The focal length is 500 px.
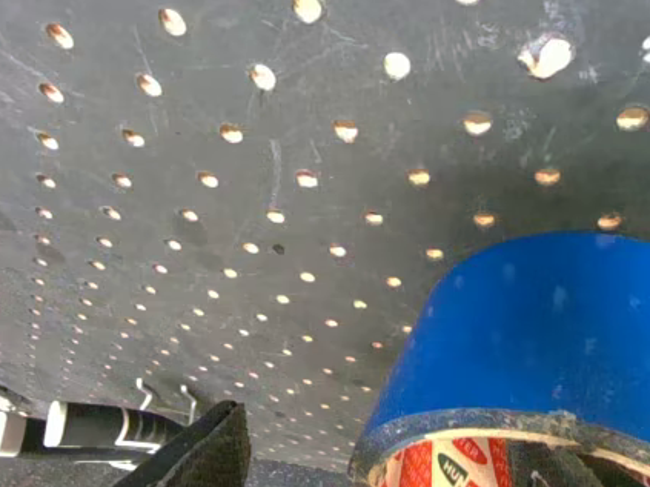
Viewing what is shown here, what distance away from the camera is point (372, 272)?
0.137 metres

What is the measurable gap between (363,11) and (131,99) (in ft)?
0.185

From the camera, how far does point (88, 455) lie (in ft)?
0.755

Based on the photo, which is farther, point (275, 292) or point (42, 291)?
point (42, 291)

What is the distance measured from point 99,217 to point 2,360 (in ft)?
0.742

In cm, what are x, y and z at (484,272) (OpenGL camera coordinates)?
(3.5, -0.6, -10.6)

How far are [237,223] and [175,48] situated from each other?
2.00 inches

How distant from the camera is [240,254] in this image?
0.149 m

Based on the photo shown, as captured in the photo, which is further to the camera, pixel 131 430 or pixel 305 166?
pixel 131 430

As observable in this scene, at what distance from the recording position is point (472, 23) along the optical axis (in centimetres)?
7.6

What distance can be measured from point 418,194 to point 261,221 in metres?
0.044

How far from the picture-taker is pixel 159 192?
0.135 meters

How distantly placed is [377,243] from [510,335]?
0.159 feet

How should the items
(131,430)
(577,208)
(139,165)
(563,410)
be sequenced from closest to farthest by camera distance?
1. (563,410)
2. (577,208)
3. (139,165)
4. (131,430)

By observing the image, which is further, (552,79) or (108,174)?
(108,174)

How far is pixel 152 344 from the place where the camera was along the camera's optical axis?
228 millimetres

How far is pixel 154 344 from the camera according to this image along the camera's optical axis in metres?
0.228

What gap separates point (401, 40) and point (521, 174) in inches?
1.40

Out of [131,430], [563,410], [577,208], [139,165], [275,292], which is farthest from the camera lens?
[131,430]

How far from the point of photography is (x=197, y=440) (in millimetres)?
81

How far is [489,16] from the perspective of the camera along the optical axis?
2.92 inches

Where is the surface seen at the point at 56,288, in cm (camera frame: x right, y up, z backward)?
(-10.4, -1.7, -20.6)

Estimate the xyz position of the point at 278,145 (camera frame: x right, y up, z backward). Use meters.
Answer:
(-0.009, 0.021, -0.109)
